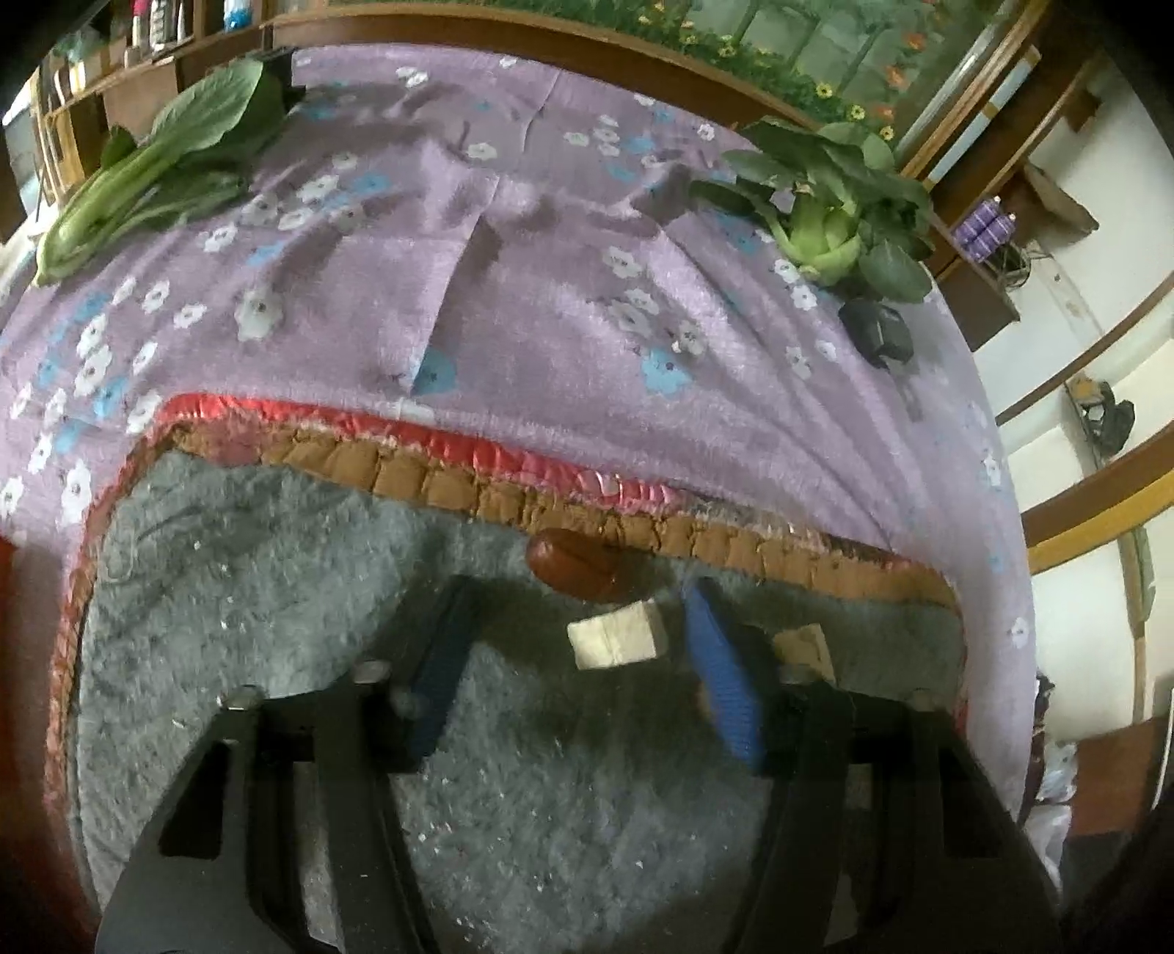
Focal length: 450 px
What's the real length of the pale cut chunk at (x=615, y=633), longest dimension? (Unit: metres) around 0.024 m
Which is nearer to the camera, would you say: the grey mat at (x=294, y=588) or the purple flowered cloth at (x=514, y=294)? It looks like the grey mat is nearer.
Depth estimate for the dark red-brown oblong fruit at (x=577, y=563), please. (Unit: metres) It's roughly 0.121 m from the lens.
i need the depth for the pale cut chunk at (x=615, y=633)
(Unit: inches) It's about 4.2 in away.
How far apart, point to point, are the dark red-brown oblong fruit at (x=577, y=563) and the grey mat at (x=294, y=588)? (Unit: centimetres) Approximately 8.2 cm.
